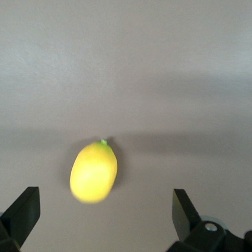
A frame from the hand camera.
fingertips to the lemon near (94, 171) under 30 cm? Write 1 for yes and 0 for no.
1
